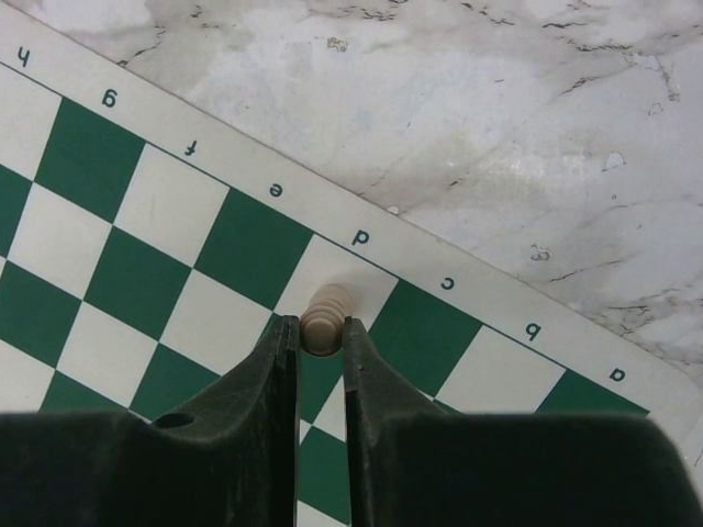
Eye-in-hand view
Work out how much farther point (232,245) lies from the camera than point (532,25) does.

2.5 cm.

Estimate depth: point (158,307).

19.7 cm.

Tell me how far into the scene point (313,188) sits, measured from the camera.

18.1 cm.

